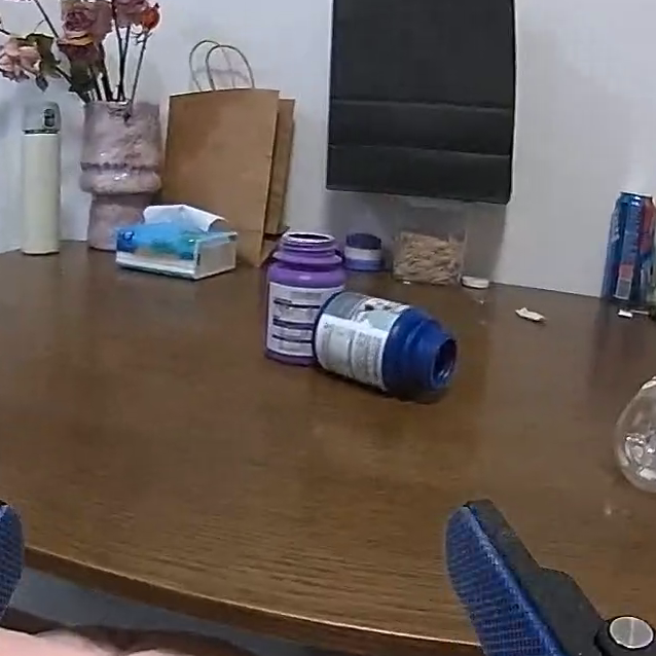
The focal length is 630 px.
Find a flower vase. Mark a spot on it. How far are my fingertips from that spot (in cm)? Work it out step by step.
Where the fingertips would meet: at (241, 502), depth ≈ 12.9 cm
Flower vase: at (121, 154), depth ≈ 93.2 cm
Forward = object depth − fingertip depth = 93.2 − 12.9 = 80.3 cm
Right of the fingertips ≈ -17.6 cm
Down from the fingertips ≈ -30.1 cm
Distance = √(forward² + right² + down²) = √(80.3² + (-17.6)² + (-30.1)²) = 87.5 cm
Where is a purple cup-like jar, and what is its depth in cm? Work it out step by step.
Location: (304, 276)
Edges: (303, 364), (307, 233)
Span in pixels = √((307 − 303)² + (364 − 233)²) = 131 px
Real span ≈ 10.3 cm
Depth = focal length × real span / span in pixels = 630 × 10.3 / 131 = 49.5 cm
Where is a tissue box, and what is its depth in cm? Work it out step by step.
Location: (179, 239)
Edges: (121, 230), (235, 250)
Span in pixels = √((235 − 121)² + (250 − 230)²) = 116 px
Real span ≈ 15.5 cm
Depth = focal length × real span / span in pixels = 630 × 15.5 / 116 = 84.2 cm
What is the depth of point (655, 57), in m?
0.737
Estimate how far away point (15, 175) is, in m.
1.132
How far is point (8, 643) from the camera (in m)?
0.303
